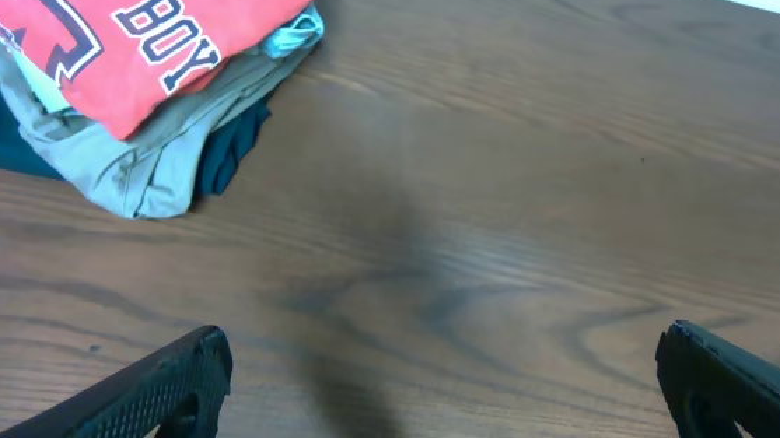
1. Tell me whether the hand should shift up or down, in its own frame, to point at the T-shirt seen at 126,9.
up
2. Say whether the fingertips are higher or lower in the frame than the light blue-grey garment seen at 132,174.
Lower.
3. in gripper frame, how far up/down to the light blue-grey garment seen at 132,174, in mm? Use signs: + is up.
-62
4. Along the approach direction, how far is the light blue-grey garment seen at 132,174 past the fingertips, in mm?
221
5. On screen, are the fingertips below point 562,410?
No.
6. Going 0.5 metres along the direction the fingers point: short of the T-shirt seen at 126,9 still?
No.
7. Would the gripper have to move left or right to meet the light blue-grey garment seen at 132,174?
left
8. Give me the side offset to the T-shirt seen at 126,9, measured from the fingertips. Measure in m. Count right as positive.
-0.208
